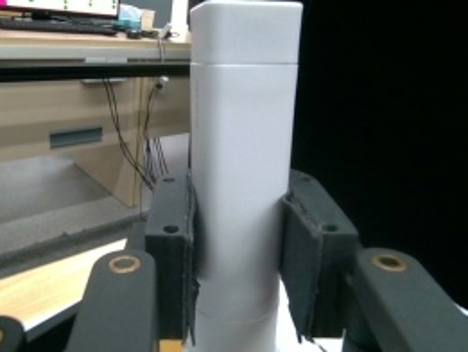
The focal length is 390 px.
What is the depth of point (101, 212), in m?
1.721
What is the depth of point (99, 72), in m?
1.096
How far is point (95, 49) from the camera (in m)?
1.381
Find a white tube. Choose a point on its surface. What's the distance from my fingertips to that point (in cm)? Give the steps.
Where the fingertips would meet: at (227, 205), depth ≈ 11.4 cm
White tube: at (244, 31), depth ≈ 7.9 cm
Ahead = object depth - fingertip depth = 7.9 - 11.4 = -3.5 cm
Right of the fingertips ≈ 0.1 cm
Down from the fingertips ≈ -3.8 cm
Distance = √(ahead² + right² + down²) = √((-3.5)² + 0.1² + (-3.8)²) = 5.2 cm
